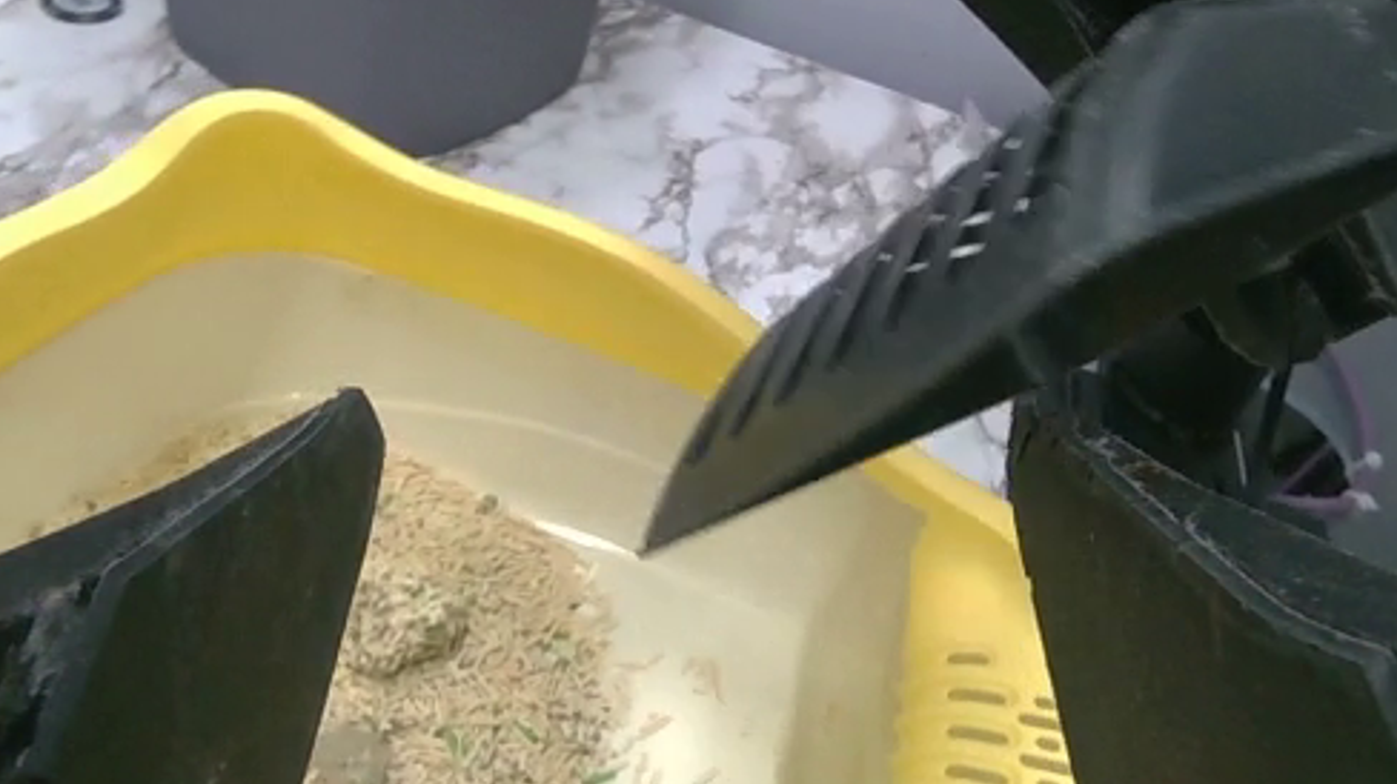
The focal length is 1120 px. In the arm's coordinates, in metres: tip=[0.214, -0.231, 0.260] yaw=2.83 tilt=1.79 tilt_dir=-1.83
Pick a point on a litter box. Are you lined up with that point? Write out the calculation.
Litter box: pixel (863, 753)
Where the gripper would land if it went straight down: (686, 430)
Offset right in the image ~ 0.104 m
Offset up in the image ~ 0.095 m (as if seen from straight overhead; perspective puts the point's pixel below the landing spot)
Image right, in the arm's axes = (cos(yaw), sin(yaw)) = (cos(2.83), sin(2.83)) = (-0.952, 0.307)
Image up, in the arm's axes = (-sin(yaw), cos(yaw)) = (-0.307, -0.952)
Move = offset right * image right + offset up * image up = 0.104 * (-0.952, 0.307) + 0.095 * (-0.307, -0.952) = (-0.128, -0.059) m
New position = tip + move = (0.214, -0.231) + (-0.128, -0.059) = (0.086, -0.290) m
Distance to move = sqrt((-0.128)**2 + (-0.059)**2) = 0.141 m
Lined up (within 0.02 m)? 0.141 >= 0.02, so no
